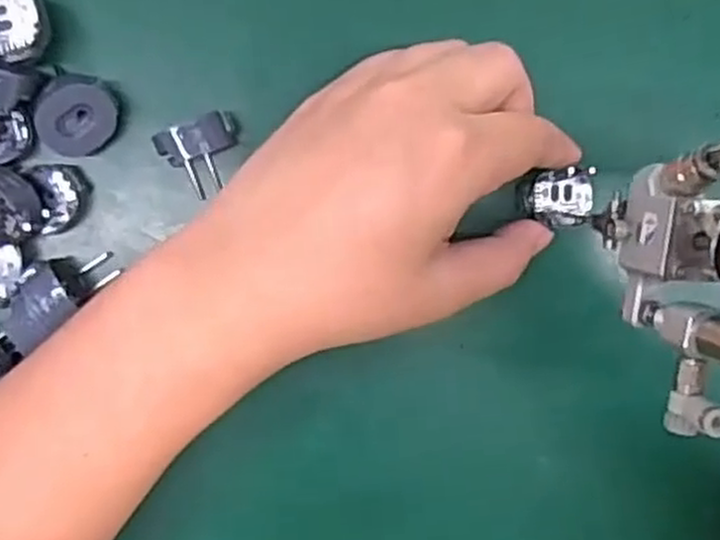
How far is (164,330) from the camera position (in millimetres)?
244

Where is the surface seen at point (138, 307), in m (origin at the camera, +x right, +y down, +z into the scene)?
(-0.070, 0.012, 0.248)

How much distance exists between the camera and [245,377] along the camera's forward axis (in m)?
0.25

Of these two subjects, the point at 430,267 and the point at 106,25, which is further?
the point at 106,25

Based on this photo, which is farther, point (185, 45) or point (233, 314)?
point (185, 45)

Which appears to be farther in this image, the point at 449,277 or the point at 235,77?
the point at 235,77

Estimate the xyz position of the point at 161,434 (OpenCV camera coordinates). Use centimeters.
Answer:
(-6.5, 5.4, 25.7)

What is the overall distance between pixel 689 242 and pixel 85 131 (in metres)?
0.21

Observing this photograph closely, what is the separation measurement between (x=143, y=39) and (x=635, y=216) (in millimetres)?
191

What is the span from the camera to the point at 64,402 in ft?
0.81

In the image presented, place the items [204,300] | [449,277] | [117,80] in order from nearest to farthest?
[204,300]
[449,277]
[117,80]

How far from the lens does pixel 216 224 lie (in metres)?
0.26

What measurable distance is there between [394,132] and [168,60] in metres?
0.11

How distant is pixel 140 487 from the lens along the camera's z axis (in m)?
0.27

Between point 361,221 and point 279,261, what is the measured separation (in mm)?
29

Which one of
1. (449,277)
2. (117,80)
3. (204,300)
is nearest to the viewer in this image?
(204,300)

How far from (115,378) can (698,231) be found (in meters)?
0.18

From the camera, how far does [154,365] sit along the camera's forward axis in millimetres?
245

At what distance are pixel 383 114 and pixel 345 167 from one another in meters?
0.02

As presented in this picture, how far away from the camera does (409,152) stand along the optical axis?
9.74 inches

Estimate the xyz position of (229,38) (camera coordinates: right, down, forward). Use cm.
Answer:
(-5.0, -8.9, 30.5)

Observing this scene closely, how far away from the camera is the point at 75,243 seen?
0.31 meters

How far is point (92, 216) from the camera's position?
307mm
